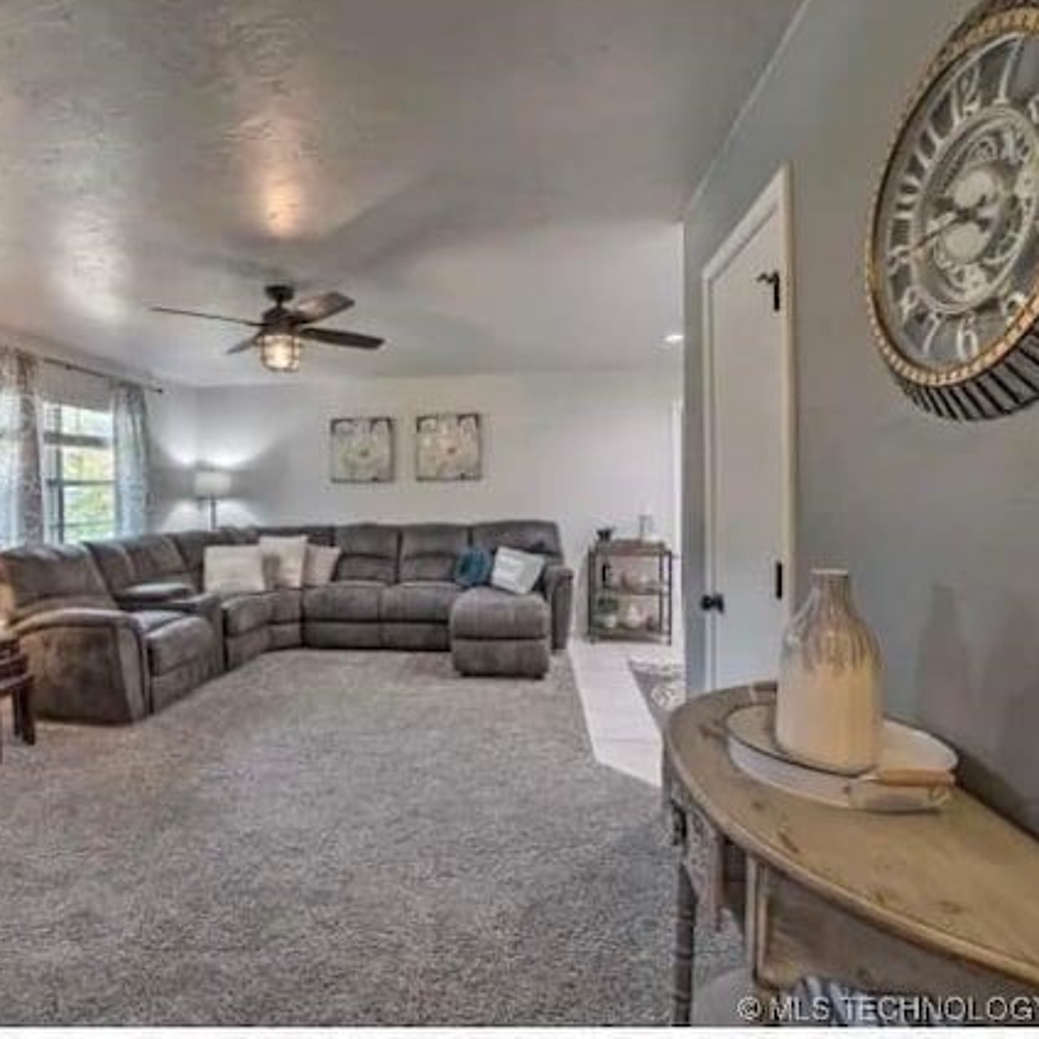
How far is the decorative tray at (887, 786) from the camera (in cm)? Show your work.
Endpoints: (726, 743), (955, 776)
Physical size ≈ 31.4 cm
Size in pixels = √((955 - 726)² + (776 - 743)²) = 231 px
Focal length ≈ 770 px
Distance from the camera = focal length × physical size / size in pixels = 770 × 31.4 / 231 = 104.7 cm
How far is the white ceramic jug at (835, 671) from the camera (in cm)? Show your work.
Endpoints: (840, 568), (824, 771)
Physical size ≈ 28.2 cm
Size in pixels = √((840 - 824)² + (771 - 568)²) = 204 px
Distance from the camera = focal length × physical size / size in pixels = 770 × 28.2 / 204 = 106.4 cm
